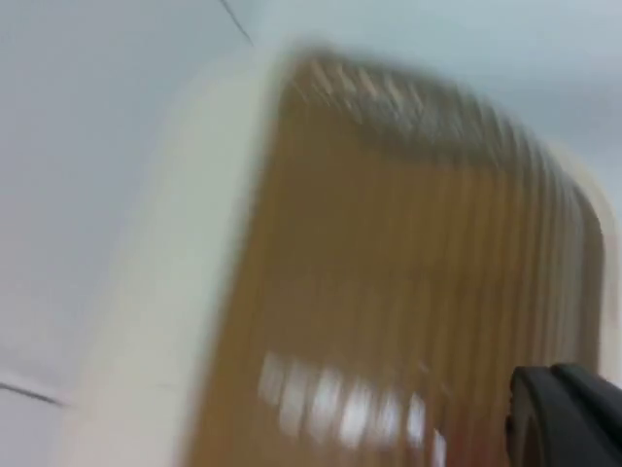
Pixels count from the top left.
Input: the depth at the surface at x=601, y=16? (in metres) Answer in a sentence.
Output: The z-distance from the camera to the surface at x=601, y=16 is 0.473 m.
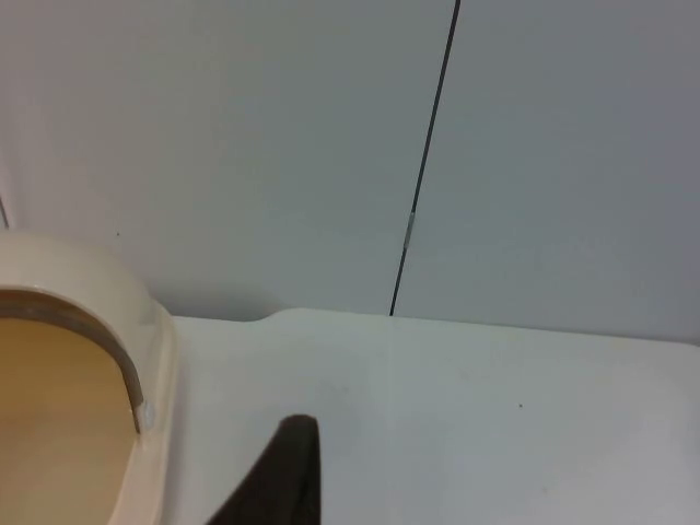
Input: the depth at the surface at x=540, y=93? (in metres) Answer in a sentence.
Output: The z-distance from the camera to the surface at x=540, y=93 is 0.553 m.
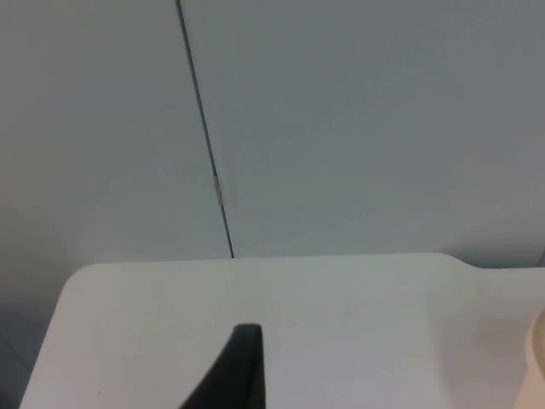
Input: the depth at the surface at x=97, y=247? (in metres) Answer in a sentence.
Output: The z-distance from the camera to the surface at x=97, y=247 is 0.666 m.
